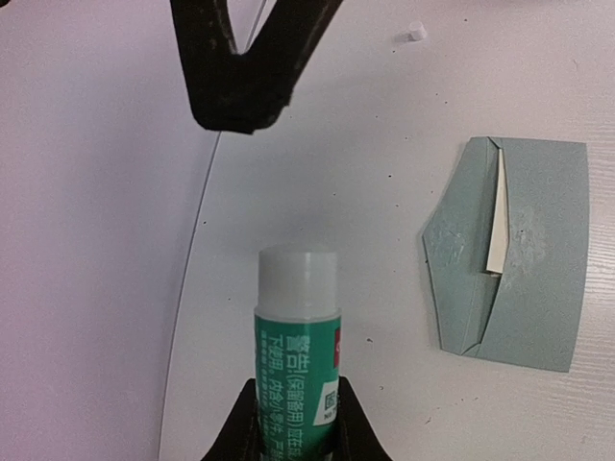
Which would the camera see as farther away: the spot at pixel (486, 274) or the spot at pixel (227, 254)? the spot at pixel (227, 254)
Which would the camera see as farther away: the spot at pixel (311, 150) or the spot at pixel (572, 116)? the spot at pixel (311, 150)
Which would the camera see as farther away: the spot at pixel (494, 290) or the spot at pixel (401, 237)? the spot at pixel (401, 237)
